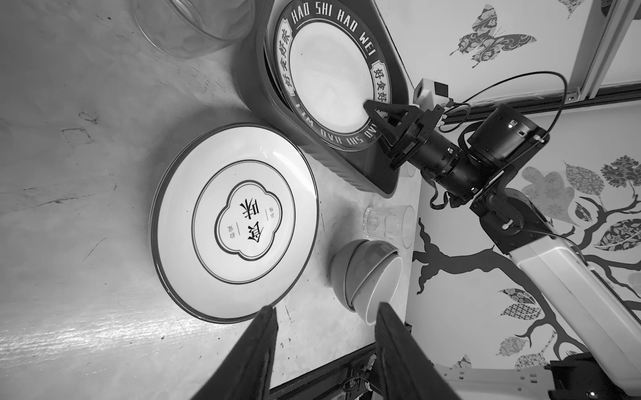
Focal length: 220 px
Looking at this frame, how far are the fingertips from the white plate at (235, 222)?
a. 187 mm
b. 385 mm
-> a. 187 mm
